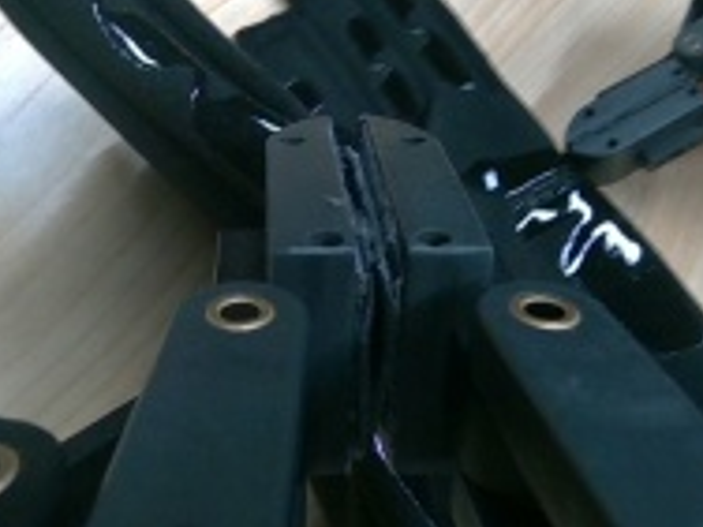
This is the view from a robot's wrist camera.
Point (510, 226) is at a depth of 8.7 in.
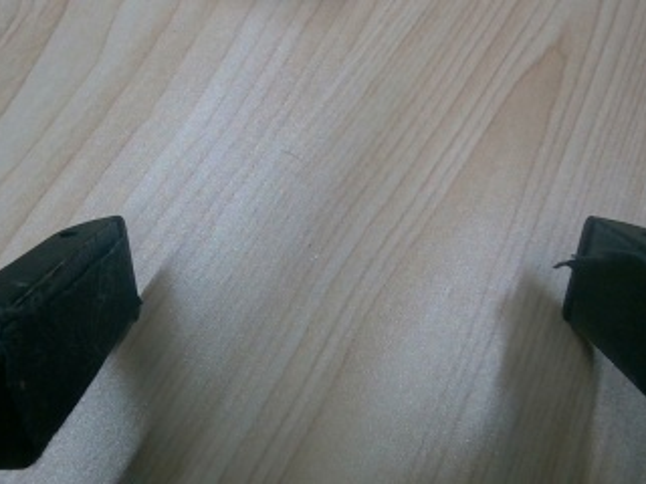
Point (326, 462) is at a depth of 3.3 in.
